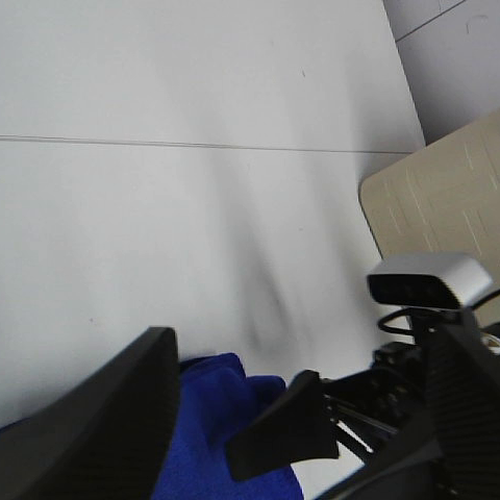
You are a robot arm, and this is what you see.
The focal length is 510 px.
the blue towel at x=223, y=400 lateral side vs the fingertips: left
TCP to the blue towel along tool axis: 179 millimeters
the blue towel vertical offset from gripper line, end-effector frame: 157 millimeters down
